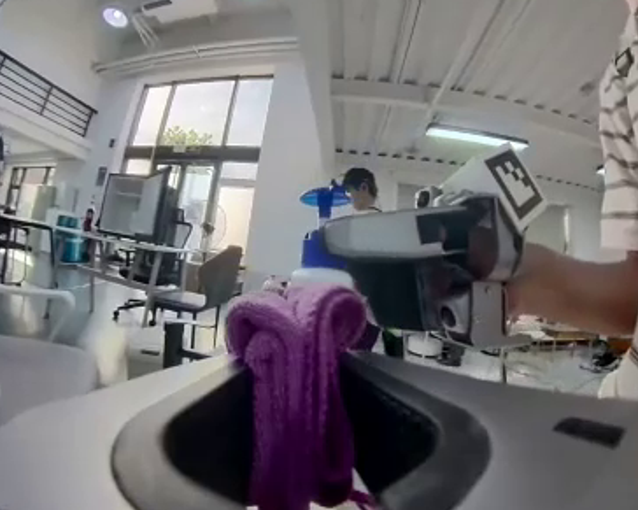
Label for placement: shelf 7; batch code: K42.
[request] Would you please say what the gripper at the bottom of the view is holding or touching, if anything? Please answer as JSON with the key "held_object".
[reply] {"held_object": "purple cloth"}
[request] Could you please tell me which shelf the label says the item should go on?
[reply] The label says the item should go on shelf 7.
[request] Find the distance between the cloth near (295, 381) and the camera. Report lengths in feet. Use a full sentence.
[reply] In this image, the depth of the cloth near (295, 381) is roughly 0.3 feet.
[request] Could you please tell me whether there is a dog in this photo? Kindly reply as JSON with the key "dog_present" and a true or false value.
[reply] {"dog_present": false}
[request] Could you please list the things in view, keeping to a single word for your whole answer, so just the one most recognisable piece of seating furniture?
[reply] Chair
